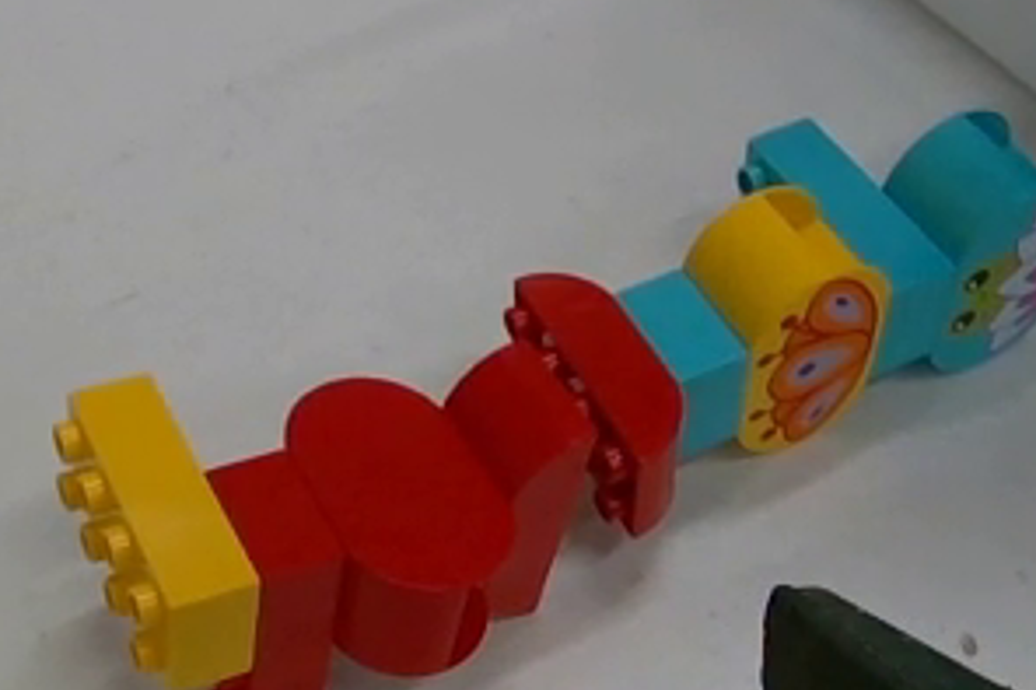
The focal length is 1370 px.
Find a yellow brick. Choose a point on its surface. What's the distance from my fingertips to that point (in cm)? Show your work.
Where the fingertips would meet: at (344, 617), depth ≈ 14.9 cm
Yellow brick: at (183, 579), depth ≈ 26.8 cm
Forward = object depth - fingertip depth = 26.8 - 14.9 = 11.9 cm
Right of the fingertips ≈ -3.6 cm
Down from the fingertips ≈ 0.6 cm
Straight-line distance = √(forward² + right² + down²) = √(11.9² + (-3.6)² + 0.6²) = 12.4 cm
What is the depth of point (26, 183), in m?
0.45
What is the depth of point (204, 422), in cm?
38.1
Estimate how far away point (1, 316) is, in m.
0.41
